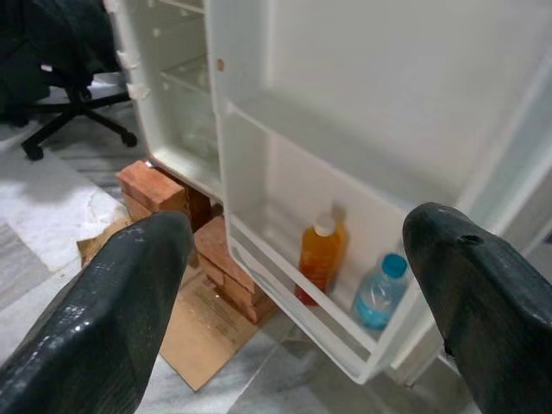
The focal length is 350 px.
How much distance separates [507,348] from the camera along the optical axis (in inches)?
2.39

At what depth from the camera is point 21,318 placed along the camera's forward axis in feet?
2.888

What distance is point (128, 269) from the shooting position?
2.56 inches

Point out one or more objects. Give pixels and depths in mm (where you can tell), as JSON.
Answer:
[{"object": "black office chair", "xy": [79, 105]}, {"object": "orange juice bottle", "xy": [318, 260], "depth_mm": 523}, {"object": "small blue-capped water bottle", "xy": [379, 294]}]

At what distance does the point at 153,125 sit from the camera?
93.1 cm

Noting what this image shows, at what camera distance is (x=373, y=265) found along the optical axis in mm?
512

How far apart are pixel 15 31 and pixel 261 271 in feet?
3.417

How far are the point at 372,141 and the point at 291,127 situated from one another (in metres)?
0.100

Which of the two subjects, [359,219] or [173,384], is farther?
[173,384]

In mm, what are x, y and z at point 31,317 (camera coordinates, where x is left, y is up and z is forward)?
(624, -286, 883)

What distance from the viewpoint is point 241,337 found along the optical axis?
0.872 meters

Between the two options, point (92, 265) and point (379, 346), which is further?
point (379, 346)

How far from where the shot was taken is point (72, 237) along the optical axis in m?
1.054

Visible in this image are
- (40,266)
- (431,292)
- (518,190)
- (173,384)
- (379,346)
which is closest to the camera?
(431,292)

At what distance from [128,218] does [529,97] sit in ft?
3.635

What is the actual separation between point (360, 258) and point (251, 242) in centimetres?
18.6

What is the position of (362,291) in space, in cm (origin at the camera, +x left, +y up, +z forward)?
(-11.5, -11.7, 47.3)

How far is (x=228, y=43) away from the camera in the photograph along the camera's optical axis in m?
0.424
